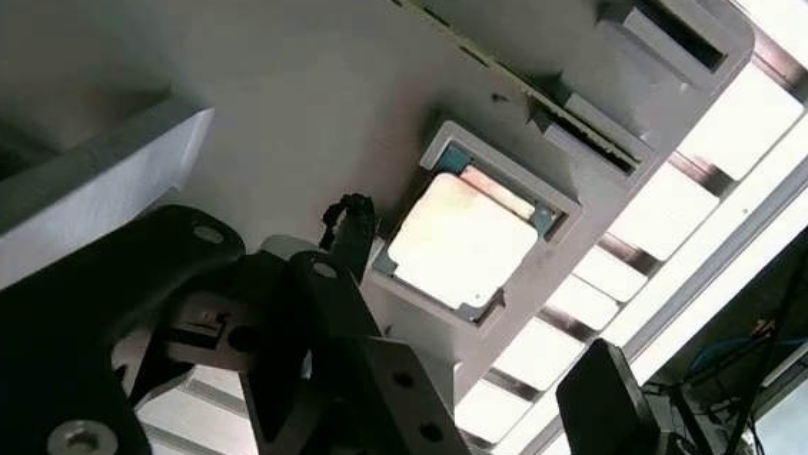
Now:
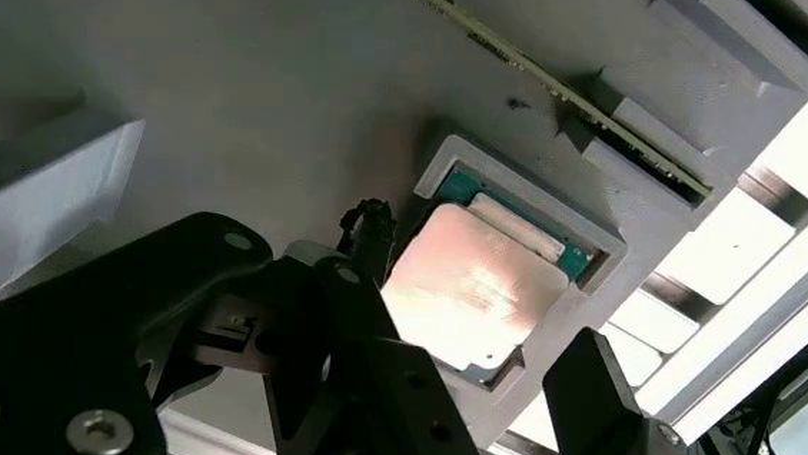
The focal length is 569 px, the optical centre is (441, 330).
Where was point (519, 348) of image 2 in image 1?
[501, 291]
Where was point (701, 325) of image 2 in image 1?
[649, 278]
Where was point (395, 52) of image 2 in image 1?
[406, 58]
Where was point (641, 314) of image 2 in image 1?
[599, 267]
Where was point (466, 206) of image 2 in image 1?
[459, 175]
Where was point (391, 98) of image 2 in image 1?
[402, 92]
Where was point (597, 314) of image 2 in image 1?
[563, 267]
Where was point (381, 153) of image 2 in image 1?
[394, 135]
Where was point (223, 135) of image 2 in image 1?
[274, 120]
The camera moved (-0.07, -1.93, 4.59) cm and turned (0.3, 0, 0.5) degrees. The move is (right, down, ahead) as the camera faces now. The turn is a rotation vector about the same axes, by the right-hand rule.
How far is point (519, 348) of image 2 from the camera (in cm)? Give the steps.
Match in image 1: (501, 291)
Lens distortion: small
With the camera's turn undone = (501, 291) rotated by (-0.3, 0, -0.5) degrees = (501, 293)
Disparity in y = 293 - 348 = -55 px
Pixels from centre = 293 - 330 = -37 px
Depth = (focal length * move down - pixels from centre * move ahead) / disparity = (569 * (-1.93) - (-37) * 4.59) / (-55) = (-1098.17 - (-169.83)) / (-55) = -928.34 / (-55) = 16.9 cm
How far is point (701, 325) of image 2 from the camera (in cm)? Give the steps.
Match in image 1: (649, 278)
Lens distortion: small
With the camera's turn undone = (649, 278) rotated by (-0.3, 0, -0.5) degrees = (648, 279)
Disparity in x = 648 - 701 = -53 px
Pixels from centre = 648 - 441 = 207 px
Depth = (focal length * move right - pixels from centre * move ahead) / disparity = (569 * (-0.07) - 207 * 4.59) / (-53) = (-39.83 - 950.13) / (-53) = -989.96 / (-53) = 18.7 cm
